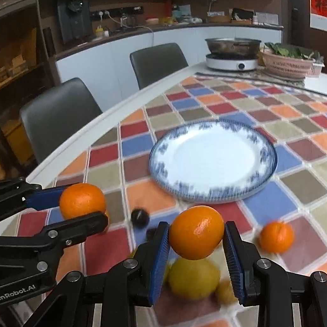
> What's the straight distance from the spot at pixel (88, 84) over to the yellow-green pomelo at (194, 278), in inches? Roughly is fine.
45
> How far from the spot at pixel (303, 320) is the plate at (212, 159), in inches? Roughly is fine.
11
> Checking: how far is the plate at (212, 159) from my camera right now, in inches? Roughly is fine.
13
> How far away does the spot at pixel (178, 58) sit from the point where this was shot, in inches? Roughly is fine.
40
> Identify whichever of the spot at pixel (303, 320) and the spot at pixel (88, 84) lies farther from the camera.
spot at pixel (88, 84)
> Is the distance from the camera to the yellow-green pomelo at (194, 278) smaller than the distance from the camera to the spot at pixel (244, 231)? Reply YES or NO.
YES
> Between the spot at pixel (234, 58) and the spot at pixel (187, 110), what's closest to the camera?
spot at pixel (187, 110)
